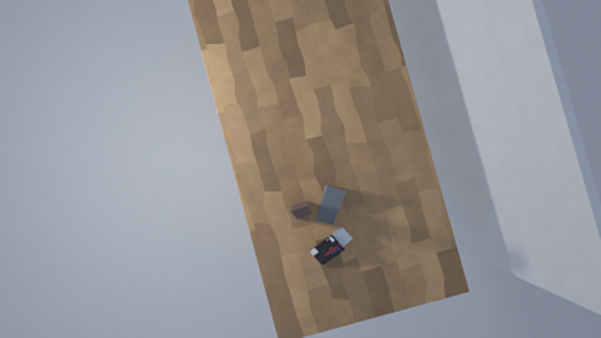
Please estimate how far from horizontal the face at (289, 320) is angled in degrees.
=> About 0°
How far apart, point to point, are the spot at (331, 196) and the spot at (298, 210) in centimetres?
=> About 14 cm
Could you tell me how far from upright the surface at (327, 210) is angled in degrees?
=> About 53°
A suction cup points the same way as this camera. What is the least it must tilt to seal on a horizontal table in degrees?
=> About 1°
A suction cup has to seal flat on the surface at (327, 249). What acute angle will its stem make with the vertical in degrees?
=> About 30°
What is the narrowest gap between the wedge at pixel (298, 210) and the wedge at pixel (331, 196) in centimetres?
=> About 2 cm
